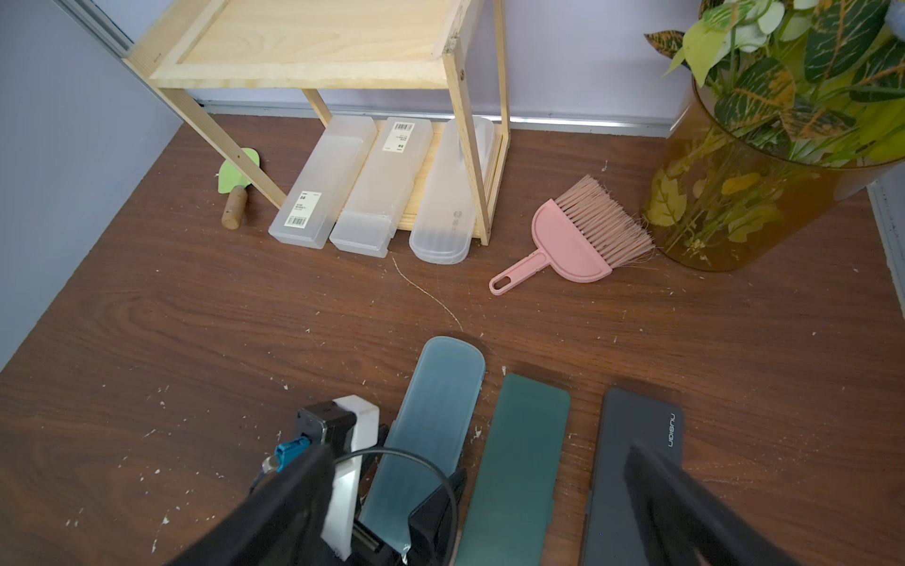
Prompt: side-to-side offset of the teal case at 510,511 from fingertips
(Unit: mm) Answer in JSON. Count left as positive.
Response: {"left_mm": -38}

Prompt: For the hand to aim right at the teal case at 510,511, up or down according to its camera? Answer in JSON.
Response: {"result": "down"}

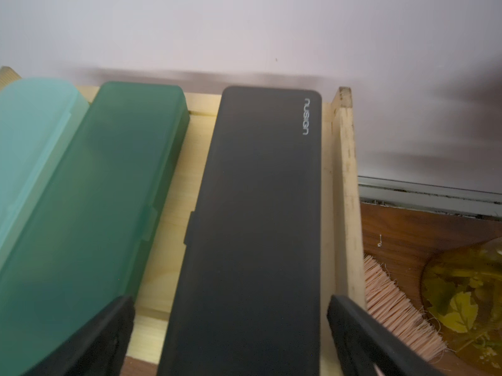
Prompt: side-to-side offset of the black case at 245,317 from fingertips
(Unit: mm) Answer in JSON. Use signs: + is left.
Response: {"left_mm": -10}

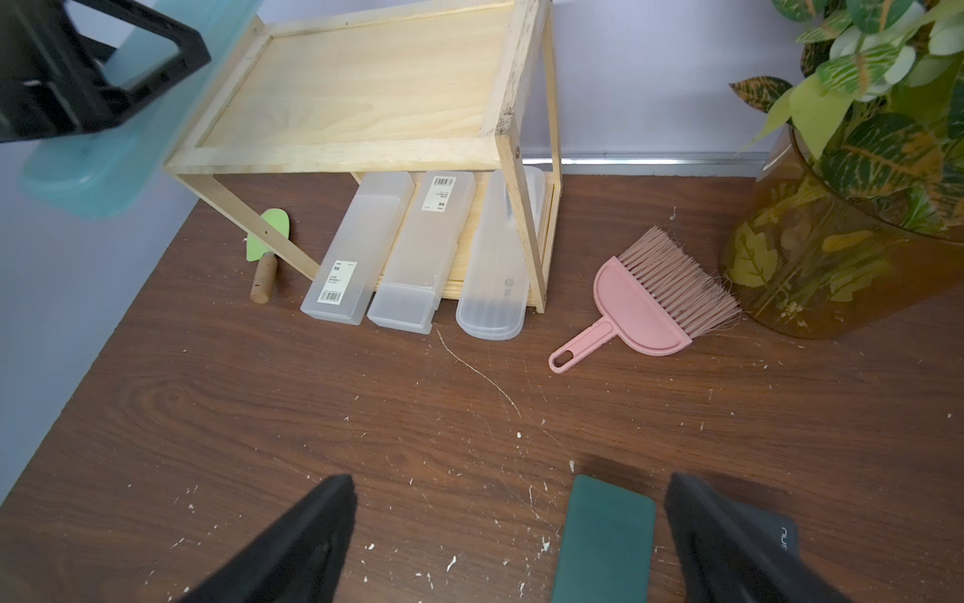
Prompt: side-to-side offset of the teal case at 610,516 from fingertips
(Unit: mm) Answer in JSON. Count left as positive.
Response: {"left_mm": -94}

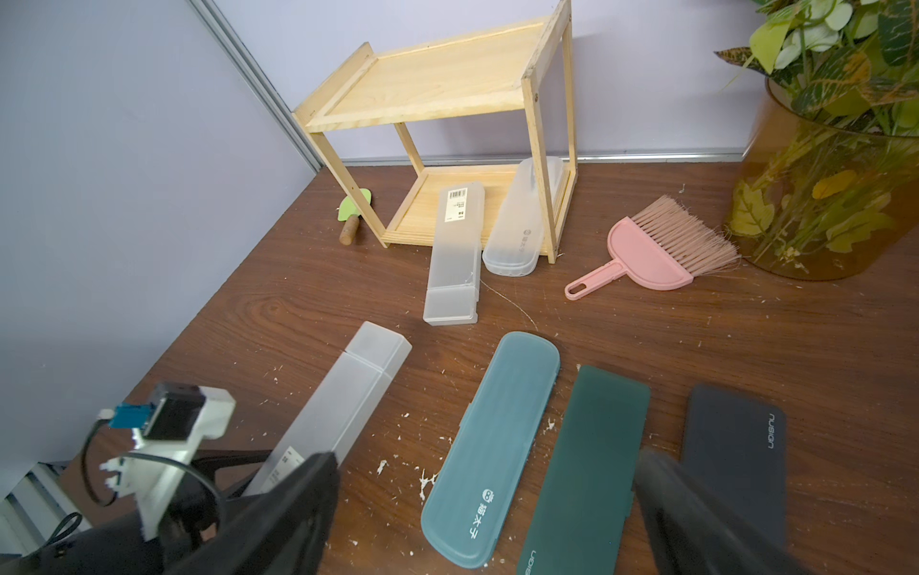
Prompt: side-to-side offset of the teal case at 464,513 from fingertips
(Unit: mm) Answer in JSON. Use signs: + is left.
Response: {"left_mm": 11}

